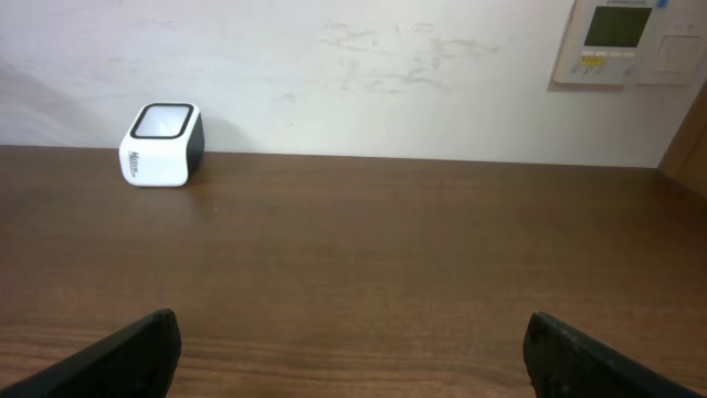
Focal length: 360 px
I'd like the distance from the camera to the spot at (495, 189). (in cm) 54.2 centimeters
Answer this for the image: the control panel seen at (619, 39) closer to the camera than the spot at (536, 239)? no
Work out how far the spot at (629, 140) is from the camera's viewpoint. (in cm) 63.3 centimeters
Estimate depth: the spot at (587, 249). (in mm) 416 millimeters
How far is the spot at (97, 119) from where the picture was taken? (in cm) 60.7 centimeters
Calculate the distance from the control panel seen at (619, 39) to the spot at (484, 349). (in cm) 54.8 centimeters
